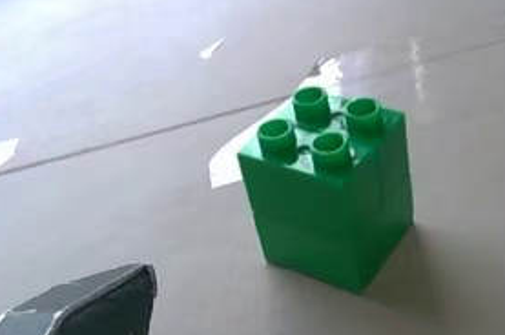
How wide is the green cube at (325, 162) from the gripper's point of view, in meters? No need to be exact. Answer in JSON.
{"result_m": 0.05}

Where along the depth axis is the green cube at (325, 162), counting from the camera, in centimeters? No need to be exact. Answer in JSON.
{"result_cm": 17}

